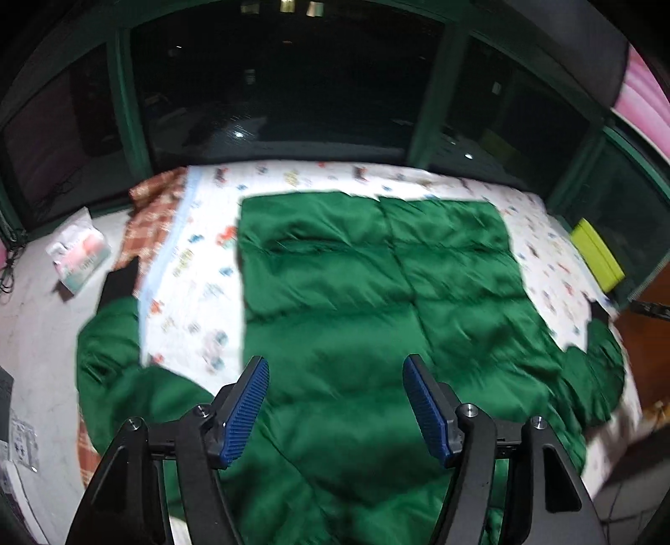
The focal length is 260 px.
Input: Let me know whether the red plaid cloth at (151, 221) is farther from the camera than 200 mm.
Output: Yep
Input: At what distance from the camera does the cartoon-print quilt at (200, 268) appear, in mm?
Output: It's about 367 mm away.
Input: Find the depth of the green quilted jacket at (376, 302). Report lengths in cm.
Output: The green quilted jacket at (376, 302) sits about 30.9 cm away.
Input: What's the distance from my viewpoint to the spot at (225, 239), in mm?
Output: Estimated at 406 mm.
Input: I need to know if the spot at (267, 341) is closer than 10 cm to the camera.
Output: Nope
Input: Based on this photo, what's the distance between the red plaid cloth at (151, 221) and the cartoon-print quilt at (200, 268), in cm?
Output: 20.7 cm
